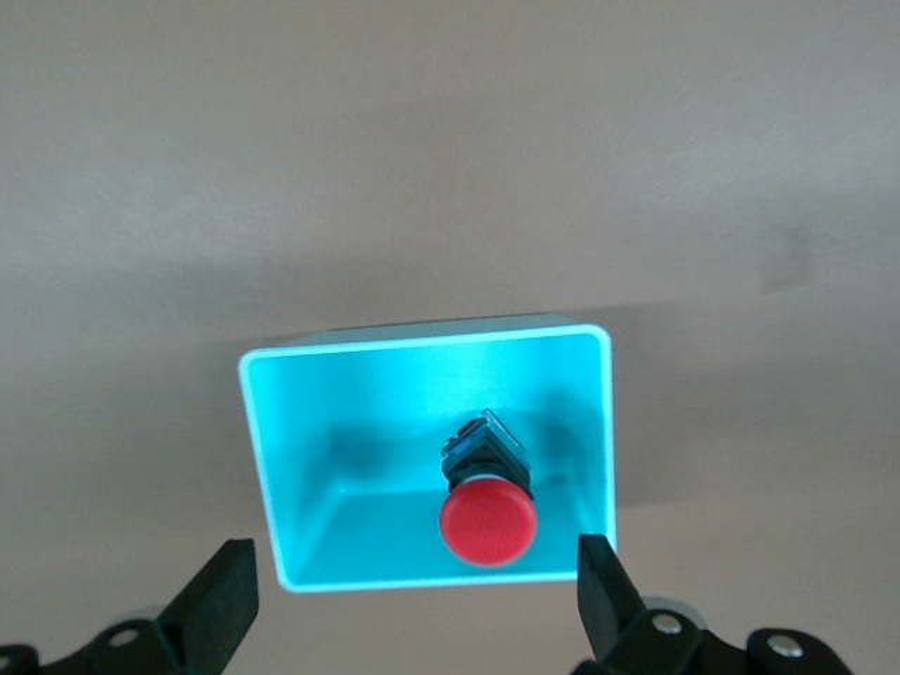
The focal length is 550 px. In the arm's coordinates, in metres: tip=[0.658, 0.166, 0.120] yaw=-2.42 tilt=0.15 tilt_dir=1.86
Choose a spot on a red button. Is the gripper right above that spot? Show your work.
Red button: at (488, 522)
Where the gripper would land: (449, 408)
Error right in the image ≈ 0.020 m
Error up in the image ≈ -0.020 m
Image right, in the arm's axes = (cos(yaw), sin(yaw)) = (cos(-2.42), sin(-2.42)) = (-0.751, -0.661)
Image up, in the arm's axes = (-sin(yaw), cos(yaw)) = (0.661, -0.751)
Move = error right × image right + error up × image up = 0.020 × (-0.751, -0.661) + (-0.020) × (0.661, -0.751) = (-0.028, 0.002) m
Target = tip + move = (0.658, 0.166) + (-0.028, 0.002) = (0.630, 0.168) m
Length of the move = √((-0.028)² + 0.002²) = 0.028 m
Lined up (within 0.02 m)? 0.028 ≥ 0.02, so no
